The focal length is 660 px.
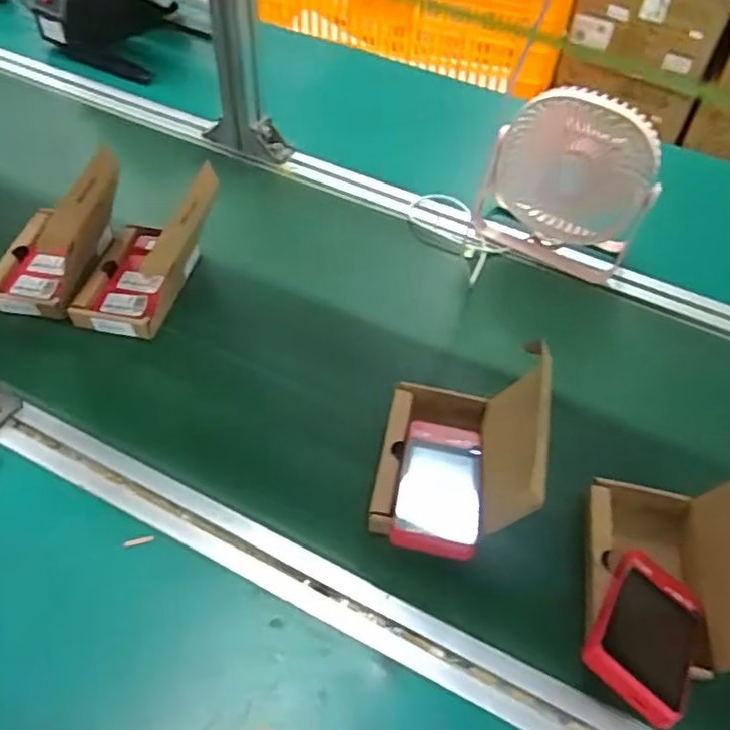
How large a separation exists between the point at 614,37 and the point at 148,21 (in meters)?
1.009

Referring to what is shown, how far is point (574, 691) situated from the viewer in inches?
17.95

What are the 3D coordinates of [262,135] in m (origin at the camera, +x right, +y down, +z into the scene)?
(-0.130, -0.291, 0.831)

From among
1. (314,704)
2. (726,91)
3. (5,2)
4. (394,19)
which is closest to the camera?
(314,704)

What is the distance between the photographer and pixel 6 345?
25.39 inches

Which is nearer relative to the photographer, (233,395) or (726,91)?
(233,395)

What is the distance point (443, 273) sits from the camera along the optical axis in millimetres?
712

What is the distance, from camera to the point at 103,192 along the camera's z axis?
628mm

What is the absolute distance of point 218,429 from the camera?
1.946 feet

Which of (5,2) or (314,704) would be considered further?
(5,2)

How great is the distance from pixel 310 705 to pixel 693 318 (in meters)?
0.552

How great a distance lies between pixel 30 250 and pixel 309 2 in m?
0.889

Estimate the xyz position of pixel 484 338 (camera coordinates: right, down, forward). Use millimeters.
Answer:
(123, -27, 670)

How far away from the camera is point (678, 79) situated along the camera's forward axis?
1.470 metres

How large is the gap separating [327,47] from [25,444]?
812 mm

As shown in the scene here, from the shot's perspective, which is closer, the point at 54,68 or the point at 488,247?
the point at 488,247

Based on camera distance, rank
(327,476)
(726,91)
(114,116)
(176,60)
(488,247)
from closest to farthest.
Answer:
(327,476) → (488,247) → (114,116) → (176,60) → (726,91)

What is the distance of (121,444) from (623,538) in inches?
16.75

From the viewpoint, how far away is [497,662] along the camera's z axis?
0.468 metres

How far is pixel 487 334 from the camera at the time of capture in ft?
2.211

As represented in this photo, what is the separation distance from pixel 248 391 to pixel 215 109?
1.638ft

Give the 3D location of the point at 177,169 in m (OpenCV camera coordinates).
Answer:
(-0.242, -0.253, 0.849)

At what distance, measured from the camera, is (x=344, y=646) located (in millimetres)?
464
